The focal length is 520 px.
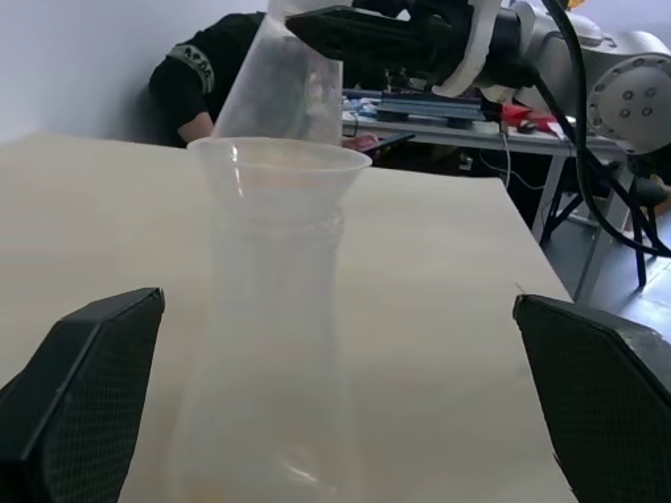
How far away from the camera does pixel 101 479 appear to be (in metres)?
0.066

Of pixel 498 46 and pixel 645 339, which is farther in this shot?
pixel 498 46

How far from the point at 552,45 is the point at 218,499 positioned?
0.988 feet

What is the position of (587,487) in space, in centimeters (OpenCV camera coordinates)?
(3.7, 3.5, 7.6)

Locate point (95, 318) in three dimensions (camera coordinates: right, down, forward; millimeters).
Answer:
(-35, 10, 73)

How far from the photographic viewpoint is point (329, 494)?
22.4 cm

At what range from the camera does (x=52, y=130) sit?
2.676 feet

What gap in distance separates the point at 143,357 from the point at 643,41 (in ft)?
1.108

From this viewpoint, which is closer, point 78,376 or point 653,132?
point 78,376

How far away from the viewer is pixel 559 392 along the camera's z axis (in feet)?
0.278

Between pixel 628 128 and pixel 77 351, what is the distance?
343 mm

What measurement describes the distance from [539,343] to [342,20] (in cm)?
23.7

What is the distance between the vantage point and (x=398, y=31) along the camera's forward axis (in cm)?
28.9

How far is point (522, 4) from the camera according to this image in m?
0.318

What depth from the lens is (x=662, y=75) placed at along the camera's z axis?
30.5 cm

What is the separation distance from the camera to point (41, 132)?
2.635ft

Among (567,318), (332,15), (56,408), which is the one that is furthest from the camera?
(332,15)
